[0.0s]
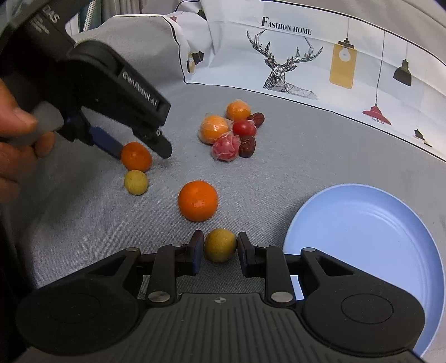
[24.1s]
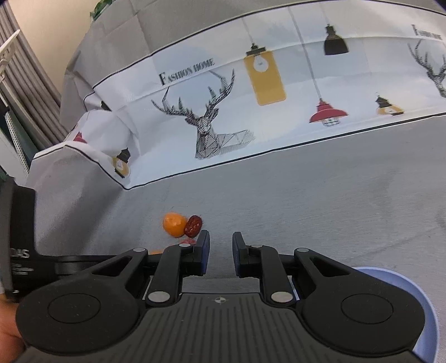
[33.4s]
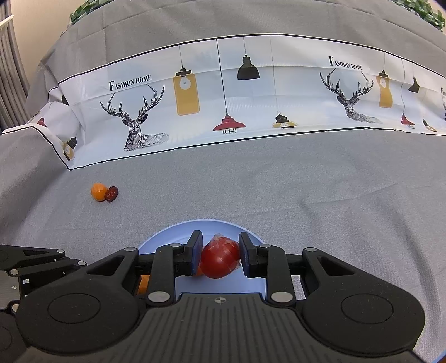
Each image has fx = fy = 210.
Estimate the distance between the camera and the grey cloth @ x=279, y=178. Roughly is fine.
355 mm
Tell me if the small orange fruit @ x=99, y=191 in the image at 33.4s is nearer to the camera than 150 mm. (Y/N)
N
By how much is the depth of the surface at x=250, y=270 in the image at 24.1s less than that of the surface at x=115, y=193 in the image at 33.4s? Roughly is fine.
277 mm
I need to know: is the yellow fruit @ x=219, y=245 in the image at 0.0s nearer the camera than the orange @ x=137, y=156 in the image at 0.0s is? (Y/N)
Y
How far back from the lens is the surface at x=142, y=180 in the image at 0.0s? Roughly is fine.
209 mm
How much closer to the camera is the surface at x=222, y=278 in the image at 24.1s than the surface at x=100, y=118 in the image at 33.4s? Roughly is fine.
269 mm
